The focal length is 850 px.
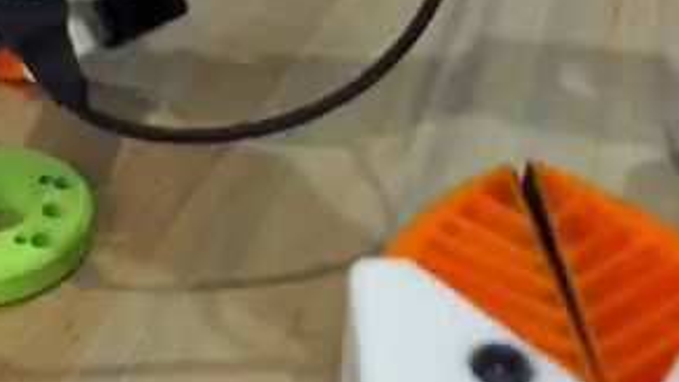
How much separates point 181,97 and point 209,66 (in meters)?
0.039

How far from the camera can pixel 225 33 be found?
21.50 inches

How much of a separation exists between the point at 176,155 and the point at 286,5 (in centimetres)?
18.4

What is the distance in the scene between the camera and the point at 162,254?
1.272ft

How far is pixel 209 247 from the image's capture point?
39.6 cm

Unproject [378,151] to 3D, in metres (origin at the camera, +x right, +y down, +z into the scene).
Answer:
(0.021, -0.022, 0.469)

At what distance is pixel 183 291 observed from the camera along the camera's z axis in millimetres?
372

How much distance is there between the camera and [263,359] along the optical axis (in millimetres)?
350

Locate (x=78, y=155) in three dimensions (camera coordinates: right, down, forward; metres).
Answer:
(-0.134, -0.018, 0.434)

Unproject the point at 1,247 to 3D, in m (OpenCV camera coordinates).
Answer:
(-0.141, 0.023, 0.353)

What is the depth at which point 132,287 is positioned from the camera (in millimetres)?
370

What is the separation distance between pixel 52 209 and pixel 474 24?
0.338m

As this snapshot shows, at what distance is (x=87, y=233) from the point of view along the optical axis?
37.8cm

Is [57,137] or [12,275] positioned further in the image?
[57,137]

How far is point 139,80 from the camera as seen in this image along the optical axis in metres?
0.491

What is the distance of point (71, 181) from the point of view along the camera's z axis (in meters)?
0.388

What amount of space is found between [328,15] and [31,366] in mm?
334

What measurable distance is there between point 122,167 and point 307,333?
0.452ft

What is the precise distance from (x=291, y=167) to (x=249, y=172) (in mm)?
23
